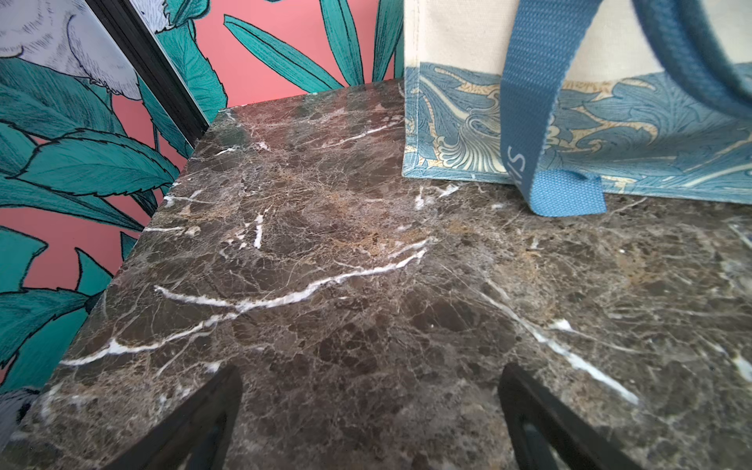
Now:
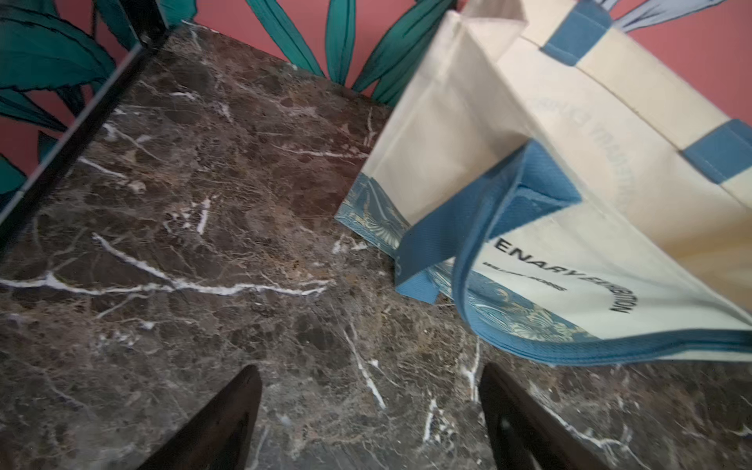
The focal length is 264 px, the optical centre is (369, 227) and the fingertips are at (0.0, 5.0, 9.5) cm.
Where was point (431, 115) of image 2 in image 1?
out of view
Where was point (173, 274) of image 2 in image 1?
[235, 298]
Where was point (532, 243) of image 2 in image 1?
out of view
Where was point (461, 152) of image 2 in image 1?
out of view
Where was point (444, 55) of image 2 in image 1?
out of view
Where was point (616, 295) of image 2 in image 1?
out of view
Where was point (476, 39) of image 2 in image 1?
out of view
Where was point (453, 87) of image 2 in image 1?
out of view
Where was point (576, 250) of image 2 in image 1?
out of view
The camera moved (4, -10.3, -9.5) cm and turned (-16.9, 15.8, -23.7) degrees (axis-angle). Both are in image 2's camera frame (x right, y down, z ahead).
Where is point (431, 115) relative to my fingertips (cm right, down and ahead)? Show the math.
In image 1: out of view, so can't triangulate
Estimated depth ~ 16.9 cm
Right of the camera ~ 4.0 cm
Down from the camera ~ -6.7 cm
Offset = (right, down, depth) - fingertips = (4.0, -6.7, 16.9) - (0.0, 5.0, 9.5) = (4.0, -11.7, 7.4) cm
Would the fingertips close on that exact spot? no
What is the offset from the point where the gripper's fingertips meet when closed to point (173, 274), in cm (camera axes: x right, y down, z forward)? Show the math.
In image 1: (235, 298)
Lens distortion: small
With the camera's turn undone = (235, 298) rotated by (16.9, -15.8, 23.7) degrees = (123, 137)
Disparity in y = 137 - 274 = -137 px
Pixels from centre = 137 - 227 = -90 px
Depth = (focal length * move down - pixels from centre * move ahead) / disparity = (264 * (-10.3) - (-90) * (-9.5)) / (-137) = (-2719.2 - 855) / (-137) = -3574.2 / (-137) = 26.1 cm
Right of the camera ~ -19.4 cm
Down from the camera ~ 4.3 cm
Offset = (right, down, depth) - fingertips = (-19.4, 4.3, 26.1) - (0.0, 5.0, 9.5) = (-19.4, -0.7, 16.6) cm
Would the fingertips close on that exact spot? no
